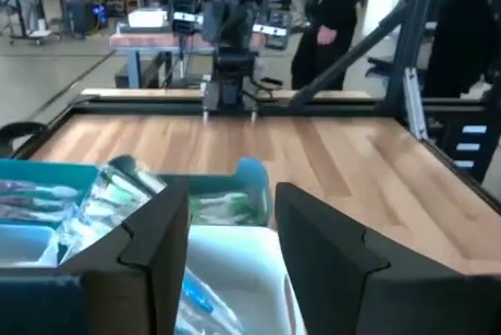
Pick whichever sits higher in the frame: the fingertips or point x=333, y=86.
point x=333, y=86

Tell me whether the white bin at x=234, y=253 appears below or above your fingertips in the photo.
below

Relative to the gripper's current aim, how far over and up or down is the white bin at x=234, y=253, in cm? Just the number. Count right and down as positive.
[2.2, 17.3]

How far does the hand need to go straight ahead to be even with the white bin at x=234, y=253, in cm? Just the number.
20.1

